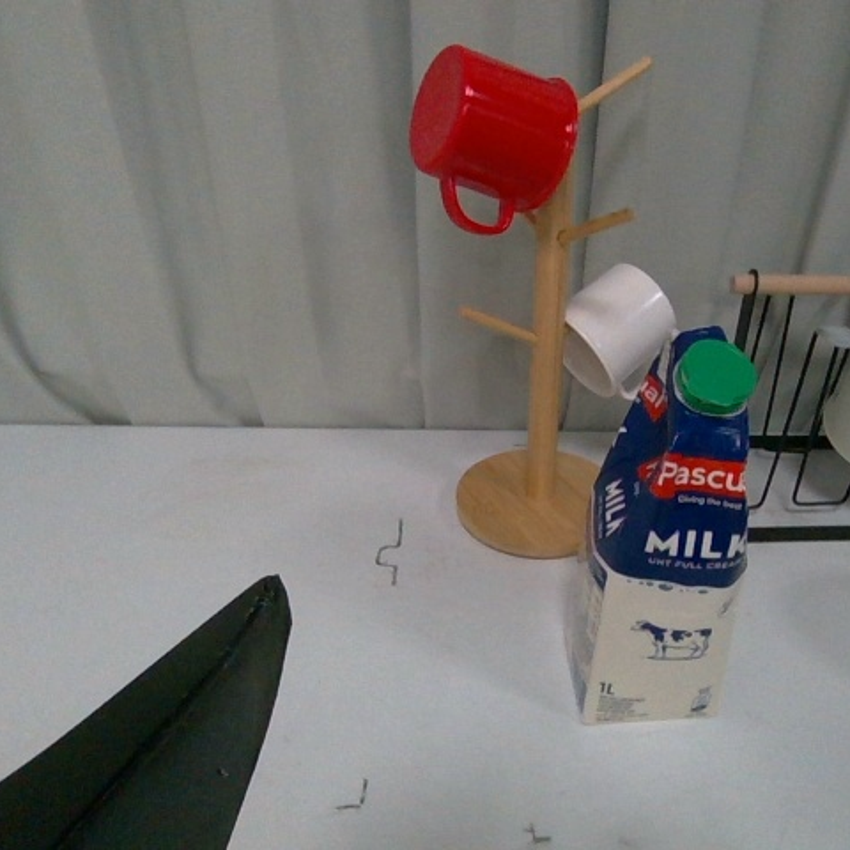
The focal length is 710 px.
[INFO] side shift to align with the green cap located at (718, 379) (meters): right 0.08
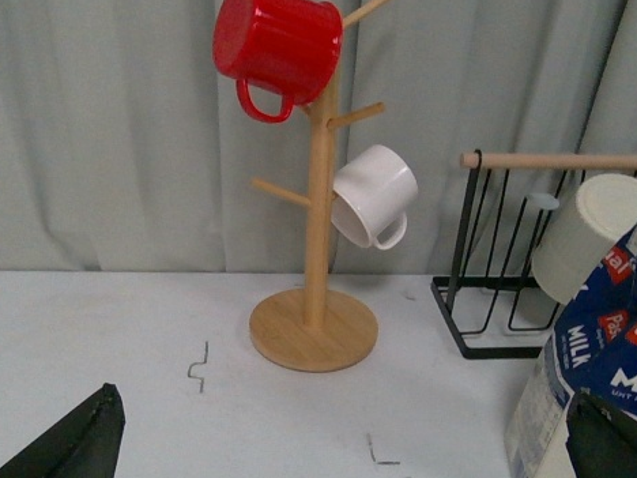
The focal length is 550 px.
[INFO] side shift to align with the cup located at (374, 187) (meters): right 0.07
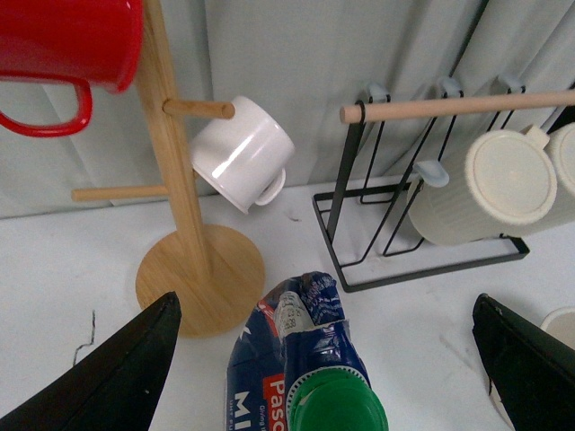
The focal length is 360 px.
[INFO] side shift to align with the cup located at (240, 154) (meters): left 0.04
